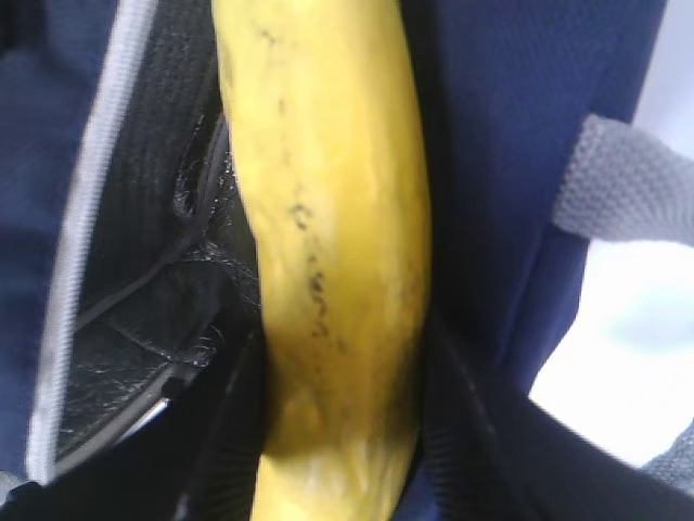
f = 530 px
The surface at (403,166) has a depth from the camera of 8.8 cm.
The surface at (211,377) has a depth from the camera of 9.0 cm.
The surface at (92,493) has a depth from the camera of 6.0 cm.
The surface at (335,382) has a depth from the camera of 9.4 cm.
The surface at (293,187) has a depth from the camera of 8.8 cm.
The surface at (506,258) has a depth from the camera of 9.7 cm.
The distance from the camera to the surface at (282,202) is 8.9 cm.
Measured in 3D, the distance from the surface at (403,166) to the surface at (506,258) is 2.6 cm.
